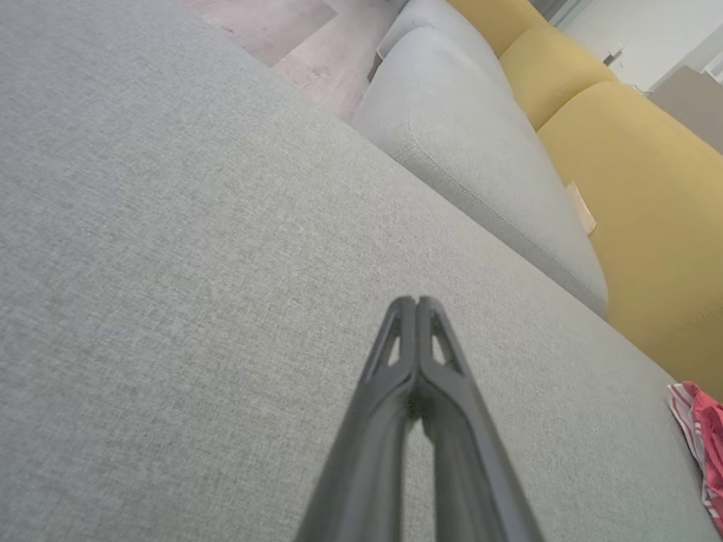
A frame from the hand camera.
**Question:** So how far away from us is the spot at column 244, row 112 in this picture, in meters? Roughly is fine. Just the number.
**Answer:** 0.31

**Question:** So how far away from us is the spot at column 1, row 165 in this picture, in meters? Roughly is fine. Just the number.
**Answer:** 0.18

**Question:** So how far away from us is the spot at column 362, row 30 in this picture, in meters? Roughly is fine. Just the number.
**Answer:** 2.24

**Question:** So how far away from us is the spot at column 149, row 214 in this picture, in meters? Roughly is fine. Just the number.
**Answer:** 0.21

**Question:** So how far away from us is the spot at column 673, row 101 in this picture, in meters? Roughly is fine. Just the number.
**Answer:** 1.48

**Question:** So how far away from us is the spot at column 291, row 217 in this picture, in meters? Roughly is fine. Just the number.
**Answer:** 0.27

